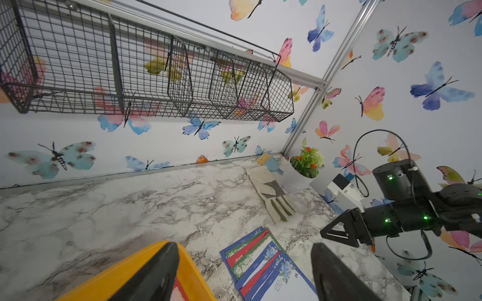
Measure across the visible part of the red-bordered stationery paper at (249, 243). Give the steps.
Real size ≈ 14.5 cm
Edges: (228, 263), (263, 231)
Size in pixels = √((263 - 228)² + (263 - 231)²) = 47 px
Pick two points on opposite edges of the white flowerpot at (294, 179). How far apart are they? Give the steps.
Real size ≈ 10.7 cm
Edges: (283, 172), (305, 187)
Size in pixels = √((305 - 283)² + (187 - 172)²) = 27 px
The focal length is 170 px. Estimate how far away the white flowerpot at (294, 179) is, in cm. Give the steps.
Depth = focal length × real size / size in pixels = 170 × 10.7 / 27 = 67.4 cm
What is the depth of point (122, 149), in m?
0.48
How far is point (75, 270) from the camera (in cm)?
33.3
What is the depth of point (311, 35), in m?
0.59
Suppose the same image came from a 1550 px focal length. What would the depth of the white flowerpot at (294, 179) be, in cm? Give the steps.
Depth = focal length × real size / size in pixels = 1550 × 10.7 / 27 = 614.3 cm
